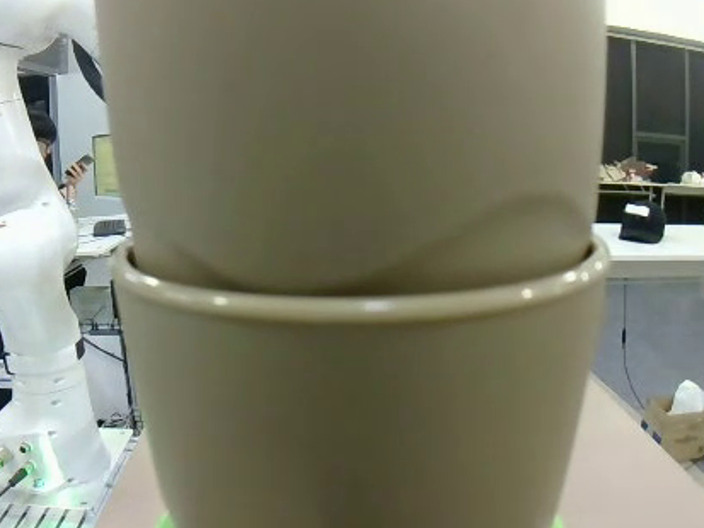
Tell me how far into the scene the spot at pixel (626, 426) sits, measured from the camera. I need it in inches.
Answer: 26.3
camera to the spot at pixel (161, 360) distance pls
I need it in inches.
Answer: 3.2
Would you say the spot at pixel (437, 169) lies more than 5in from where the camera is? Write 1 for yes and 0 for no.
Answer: 0
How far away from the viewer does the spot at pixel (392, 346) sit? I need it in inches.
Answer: 2.6
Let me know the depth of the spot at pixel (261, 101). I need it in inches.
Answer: 2.5
